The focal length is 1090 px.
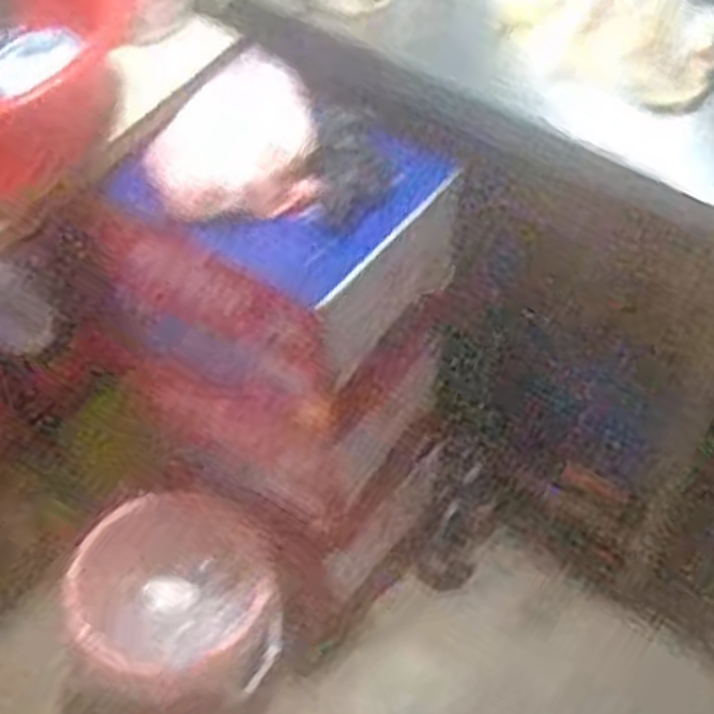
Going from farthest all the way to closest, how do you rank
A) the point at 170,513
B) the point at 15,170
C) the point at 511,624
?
the point at 511,624 → the point at 170,513 → the point at 15,170

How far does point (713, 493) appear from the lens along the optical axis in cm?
152.9

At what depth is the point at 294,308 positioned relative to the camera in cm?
110.7

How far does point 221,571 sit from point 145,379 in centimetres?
28.7

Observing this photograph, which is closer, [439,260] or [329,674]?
[439,260]

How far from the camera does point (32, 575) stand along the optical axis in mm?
1344

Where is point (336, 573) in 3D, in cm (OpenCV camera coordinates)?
(-2.6, 28.5, 143.6)

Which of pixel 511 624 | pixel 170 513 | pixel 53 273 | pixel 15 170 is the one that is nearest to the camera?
pixel 15 170

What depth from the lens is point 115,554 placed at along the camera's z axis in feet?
4.413

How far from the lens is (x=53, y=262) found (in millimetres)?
1103

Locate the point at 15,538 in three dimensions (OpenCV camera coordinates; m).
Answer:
(-0.405, 0.216, 1.320)

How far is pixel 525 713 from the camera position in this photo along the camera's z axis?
58.22 inches

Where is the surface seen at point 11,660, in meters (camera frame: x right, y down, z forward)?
(-0.405, 0.357, 1.307)

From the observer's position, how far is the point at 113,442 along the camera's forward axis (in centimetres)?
129.4

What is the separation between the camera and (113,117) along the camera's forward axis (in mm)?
1068

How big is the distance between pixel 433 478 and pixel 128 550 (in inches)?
15.80

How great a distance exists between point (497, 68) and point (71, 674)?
84.1 cm

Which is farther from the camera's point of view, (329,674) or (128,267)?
(329,674)

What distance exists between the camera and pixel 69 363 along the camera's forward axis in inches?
47.72

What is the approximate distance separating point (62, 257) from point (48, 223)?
0.046m

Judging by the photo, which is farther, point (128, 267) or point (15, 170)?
point (128, 267)

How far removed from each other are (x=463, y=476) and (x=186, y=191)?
1.982 ft

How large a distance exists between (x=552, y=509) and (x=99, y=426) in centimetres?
62.0
